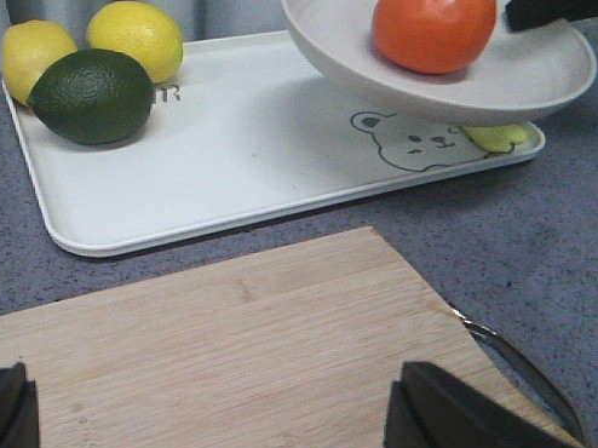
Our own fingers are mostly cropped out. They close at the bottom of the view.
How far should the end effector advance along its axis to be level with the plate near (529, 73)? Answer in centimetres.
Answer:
31.4 centimeters
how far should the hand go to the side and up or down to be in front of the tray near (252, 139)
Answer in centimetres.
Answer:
right by 3.5 centimeters, then up by 0.3 centimeters
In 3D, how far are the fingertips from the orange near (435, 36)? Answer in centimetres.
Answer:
31.8 centimeters
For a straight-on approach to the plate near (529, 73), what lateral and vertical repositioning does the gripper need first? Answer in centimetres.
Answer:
right by 21.1 centimeters, then up by 5.2 centimeters
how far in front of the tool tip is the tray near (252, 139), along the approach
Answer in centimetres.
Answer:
36.2 centimeters
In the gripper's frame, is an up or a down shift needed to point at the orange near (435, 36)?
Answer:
up
